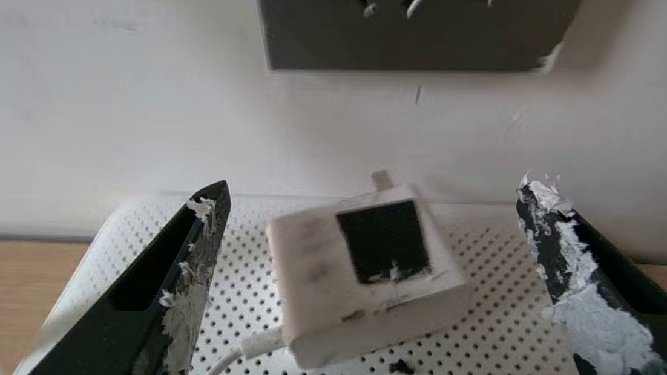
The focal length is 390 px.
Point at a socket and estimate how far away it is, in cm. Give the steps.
Pixel: (414, 31)
Edges: (263, 31), (568, 31)
Size in the image = 568 - 263 = 305 px
Actual size: about 9.2 cm
Distance from the camera = focal length * actual size / size in the image = 390 * 9.2 / 305 = 11.8 cm
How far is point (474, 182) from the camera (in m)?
0.17
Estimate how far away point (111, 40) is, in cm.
13.3
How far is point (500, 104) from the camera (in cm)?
14.4
